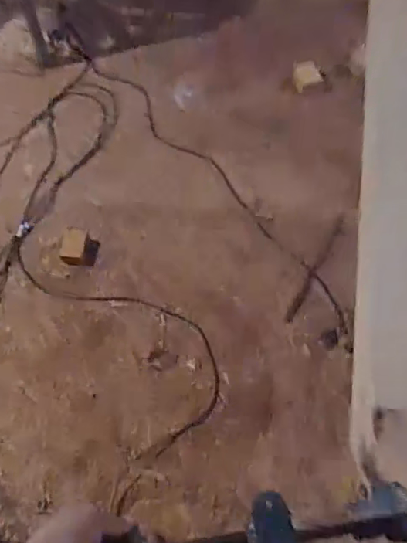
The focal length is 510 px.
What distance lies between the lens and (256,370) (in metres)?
1.445

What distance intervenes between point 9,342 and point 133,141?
782 millimetres

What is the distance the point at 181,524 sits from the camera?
1274 millimetres

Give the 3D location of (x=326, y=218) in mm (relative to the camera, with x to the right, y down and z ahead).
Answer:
(385, -162, 1678)

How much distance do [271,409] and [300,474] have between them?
0.600 ft

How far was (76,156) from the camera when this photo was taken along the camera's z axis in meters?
1.750

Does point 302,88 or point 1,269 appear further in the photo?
point 302,88

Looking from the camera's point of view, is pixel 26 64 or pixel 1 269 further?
pixel 26 64

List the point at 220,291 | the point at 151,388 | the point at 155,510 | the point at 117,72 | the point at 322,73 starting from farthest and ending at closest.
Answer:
the point at 117,72
the point at 322,73
the point at 220,291
the point at 151,388
the point at 155,510

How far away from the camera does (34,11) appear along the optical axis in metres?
1.879

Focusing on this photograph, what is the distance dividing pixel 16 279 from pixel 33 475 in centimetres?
61.9

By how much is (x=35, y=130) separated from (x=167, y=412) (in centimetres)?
108.4

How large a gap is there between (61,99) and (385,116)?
1566 millimetres

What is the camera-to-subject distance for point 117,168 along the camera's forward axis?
1.710 m

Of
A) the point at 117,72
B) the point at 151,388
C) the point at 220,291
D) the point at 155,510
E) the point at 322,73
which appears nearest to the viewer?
the point at 155,510

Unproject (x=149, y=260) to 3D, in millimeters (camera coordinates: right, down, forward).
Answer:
(-172, -32, 1594)

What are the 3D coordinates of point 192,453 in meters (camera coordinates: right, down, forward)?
(-0.030, 0.503, 1.359)

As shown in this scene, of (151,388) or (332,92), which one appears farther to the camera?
(332,92)

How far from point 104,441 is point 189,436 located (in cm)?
23.7

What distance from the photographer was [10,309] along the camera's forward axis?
5.079 feet

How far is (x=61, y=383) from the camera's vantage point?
4.780ft

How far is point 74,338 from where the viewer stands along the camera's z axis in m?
1.507

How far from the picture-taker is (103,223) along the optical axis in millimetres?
1657
